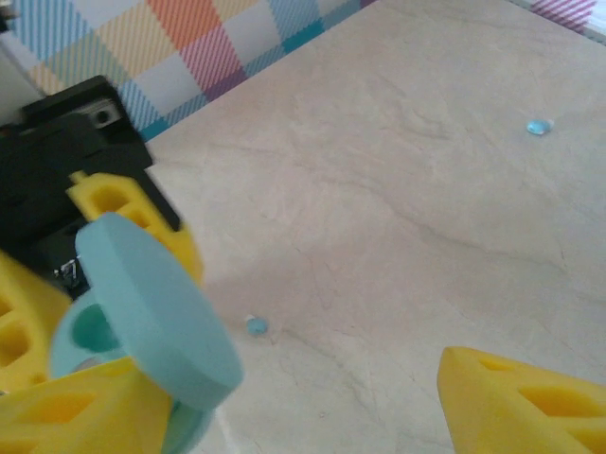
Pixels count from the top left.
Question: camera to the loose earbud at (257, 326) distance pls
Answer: It's about 412 mm away.

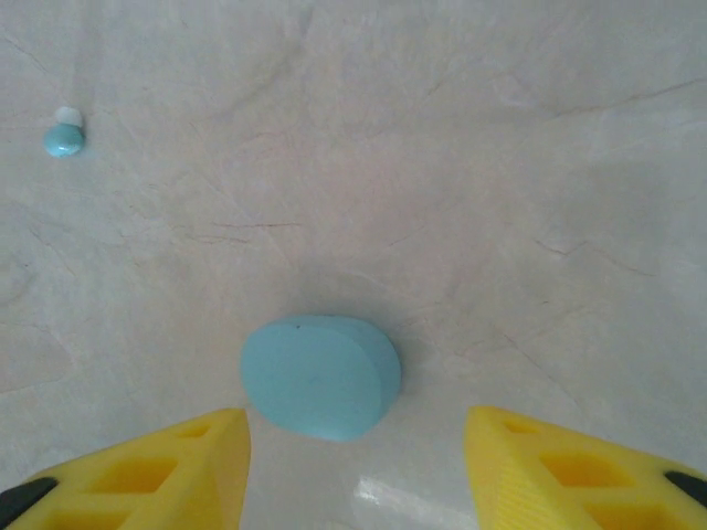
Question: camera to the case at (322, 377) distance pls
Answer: It's about 146 mm away.

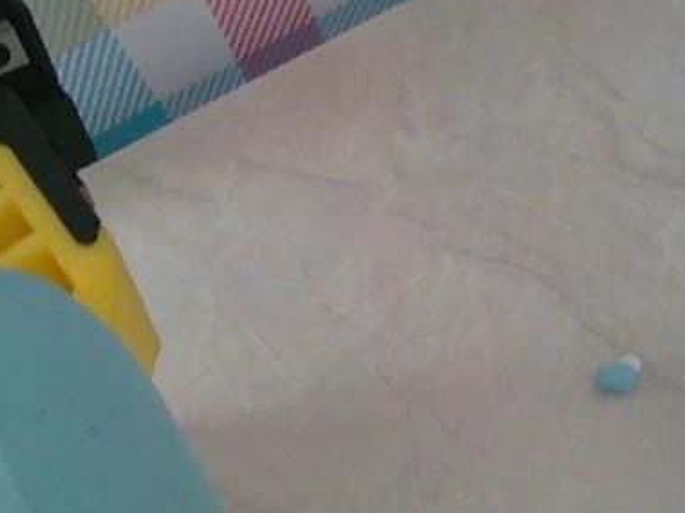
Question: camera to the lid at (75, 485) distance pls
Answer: It's about 74 mm away.

